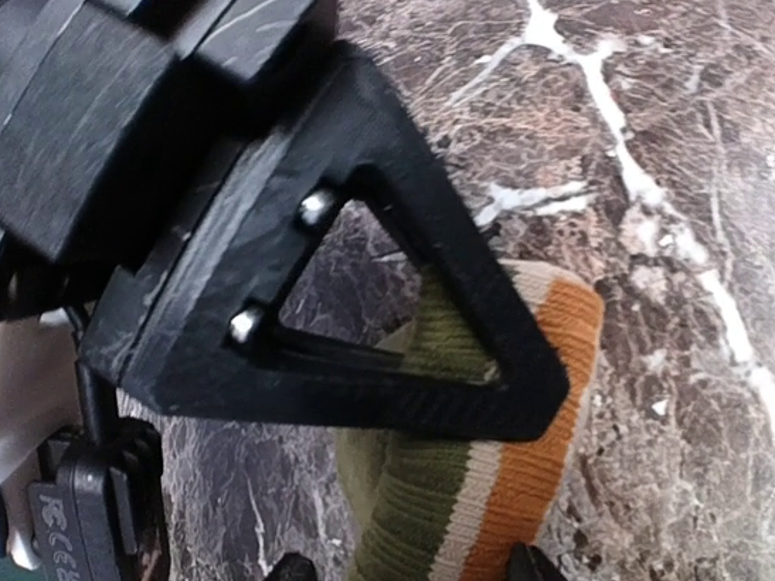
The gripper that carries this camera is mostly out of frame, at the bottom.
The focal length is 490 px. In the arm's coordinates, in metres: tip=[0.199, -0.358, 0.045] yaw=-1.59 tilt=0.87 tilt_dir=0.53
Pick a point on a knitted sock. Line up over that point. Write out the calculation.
Knitted sock: pixel (442, 508)
Spot straight below the gripper: (413, 571)
Error right in the picture ≈ 0.008 m
Error up in the picture ≈ 0.014 m
Picture right, in the arm's axes = (cos(yaw), sin(yaw)) = (cos(-1.59), sin(-1.59)) = (-0.019, -1.000)
Picture up, in the arm's axes = (-sin(yaw), cos(yaw)) = (1.000, -0.019)
Move = error right · picture right + error up · picture up = 0.008 · (-0.019, -1.000) + 0.014 · (1.000, -0.019) = (0.014, -0.008) m
Target = tip + move = (0.199, -0.358) + (0.014, -0.008) = (0.213, -0.366) m
Length of the move = √(0.014² + (-0.008)²) = 0.016 m
Lined up before moving (within 0.02 m)? 0.016 < 0.02, so yes
